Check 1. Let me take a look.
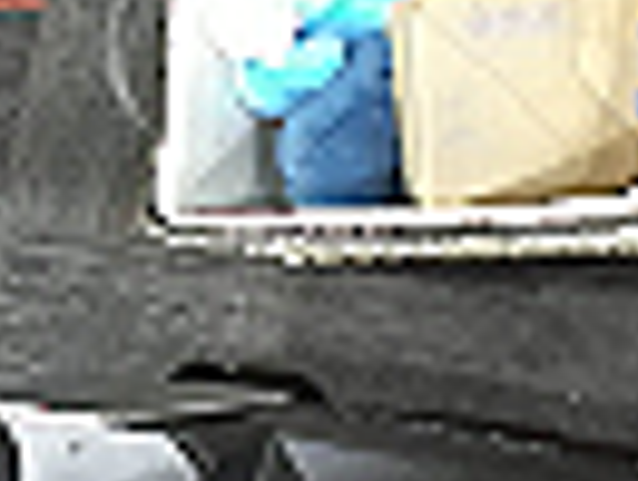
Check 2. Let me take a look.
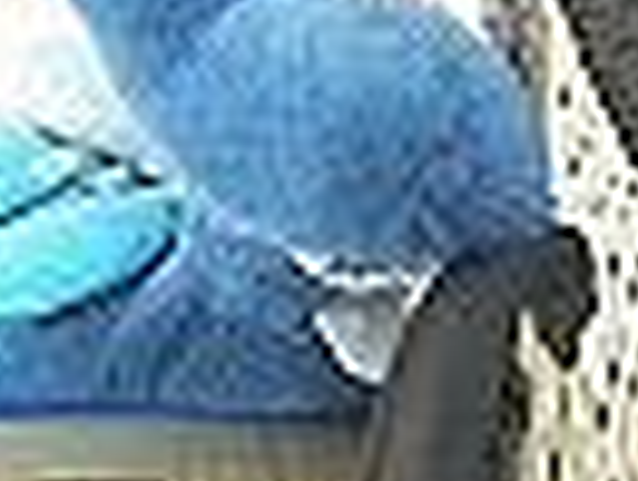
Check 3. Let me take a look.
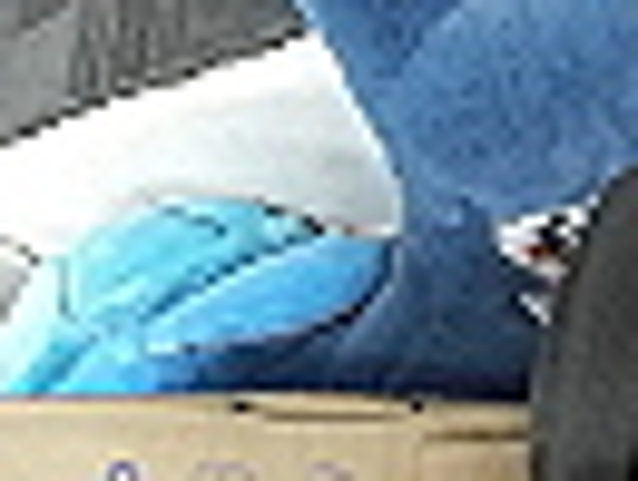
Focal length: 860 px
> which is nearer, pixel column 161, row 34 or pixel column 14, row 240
Pixel column 14, row 240.
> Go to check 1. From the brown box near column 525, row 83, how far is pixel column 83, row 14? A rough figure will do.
62 cm.
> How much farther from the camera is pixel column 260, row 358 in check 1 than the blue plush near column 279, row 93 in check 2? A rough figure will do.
65 cm.
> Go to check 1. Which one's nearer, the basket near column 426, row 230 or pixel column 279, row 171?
The basket near column 426, row 230.
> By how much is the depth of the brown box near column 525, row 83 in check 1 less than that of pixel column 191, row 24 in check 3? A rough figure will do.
65 cm.
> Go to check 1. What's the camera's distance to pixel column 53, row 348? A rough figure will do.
93 cm.
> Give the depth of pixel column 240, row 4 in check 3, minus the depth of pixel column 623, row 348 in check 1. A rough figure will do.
46 cm.
